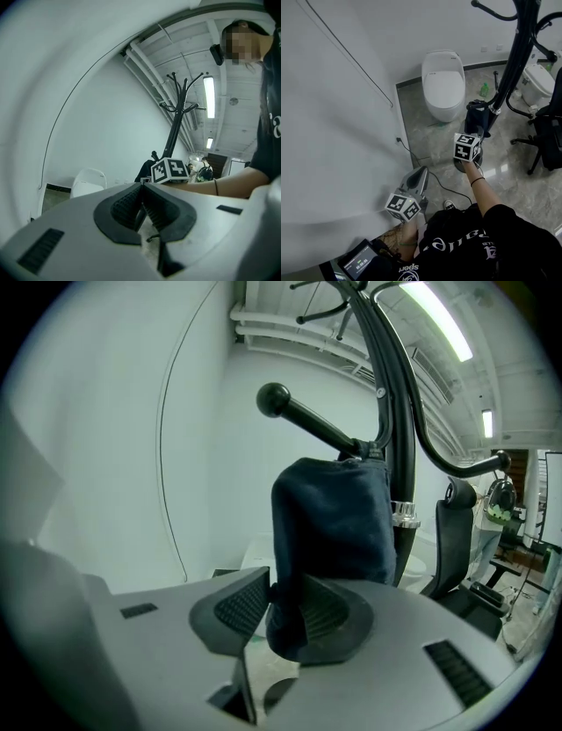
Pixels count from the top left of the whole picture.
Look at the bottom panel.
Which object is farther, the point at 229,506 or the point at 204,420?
the point at 229,506

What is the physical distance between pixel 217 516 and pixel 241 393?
1.352m

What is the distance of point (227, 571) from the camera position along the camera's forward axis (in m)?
1.305

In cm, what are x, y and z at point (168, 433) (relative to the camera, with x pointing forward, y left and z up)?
(49.5, 56.0, 35.1)

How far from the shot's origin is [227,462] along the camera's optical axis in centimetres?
123.3

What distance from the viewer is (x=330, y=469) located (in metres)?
0.095

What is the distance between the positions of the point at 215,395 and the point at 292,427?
2.820 ft

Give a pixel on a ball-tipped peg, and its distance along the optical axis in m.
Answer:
[274,399], 0.082 m

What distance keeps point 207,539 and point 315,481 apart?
1.310m

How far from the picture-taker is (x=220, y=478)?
1237 millimetres

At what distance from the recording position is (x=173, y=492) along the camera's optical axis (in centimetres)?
59.9

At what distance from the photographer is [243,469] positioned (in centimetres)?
127.0

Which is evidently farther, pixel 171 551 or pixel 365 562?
pixel 171 551

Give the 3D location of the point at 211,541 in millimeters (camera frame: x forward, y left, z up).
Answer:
(1295, 743, -402)

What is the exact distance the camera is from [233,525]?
132.2 centimetres

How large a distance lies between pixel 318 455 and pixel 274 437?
1.689 feet

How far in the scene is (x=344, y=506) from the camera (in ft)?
0.301

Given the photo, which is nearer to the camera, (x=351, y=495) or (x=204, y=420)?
(x=351, y=495)
